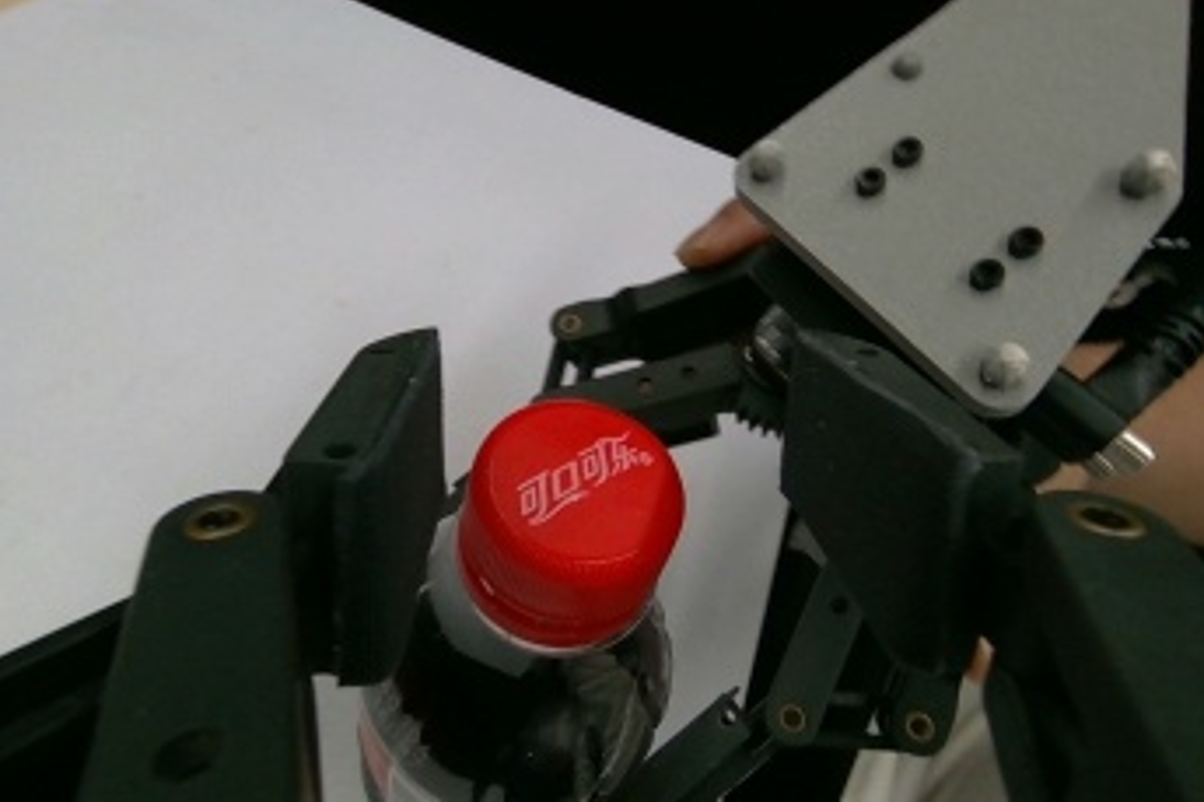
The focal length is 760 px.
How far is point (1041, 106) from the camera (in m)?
0.11
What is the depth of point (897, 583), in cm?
8.0
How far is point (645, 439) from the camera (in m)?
0.12
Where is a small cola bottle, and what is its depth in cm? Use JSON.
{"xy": [512, 712], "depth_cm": 13.0}
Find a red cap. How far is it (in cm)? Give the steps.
Position in the image: (575, 499)
Endpoints: (522, 635), (611, 411)
Apparent span = √((611 − 522)² + (635 − 411)²) = 241 px
Physical span ≈ 3.7 cm
Depth = focal length × physical span ÷ apparent span = 760 × 3.7 ÷ 241 = 11.7 cm
